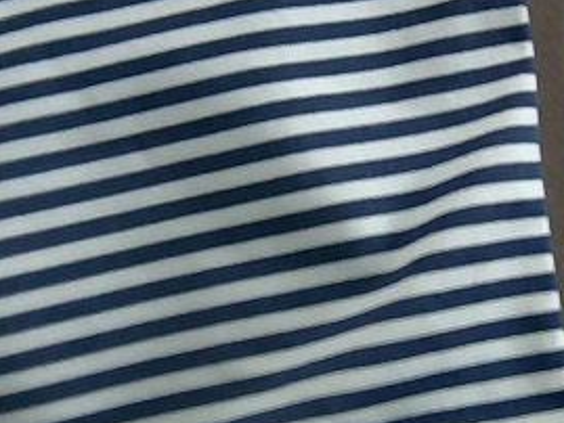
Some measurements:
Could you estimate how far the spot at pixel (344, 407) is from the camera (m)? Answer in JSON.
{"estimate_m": 0.163}
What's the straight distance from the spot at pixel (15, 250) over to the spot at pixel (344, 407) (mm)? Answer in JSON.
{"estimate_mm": 64}
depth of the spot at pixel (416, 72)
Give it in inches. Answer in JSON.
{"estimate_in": 6.5}
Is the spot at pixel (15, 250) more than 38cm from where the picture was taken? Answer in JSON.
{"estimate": false}
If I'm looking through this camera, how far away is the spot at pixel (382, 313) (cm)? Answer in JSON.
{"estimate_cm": 16.3}
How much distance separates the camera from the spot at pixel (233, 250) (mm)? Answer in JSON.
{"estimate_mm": 171}
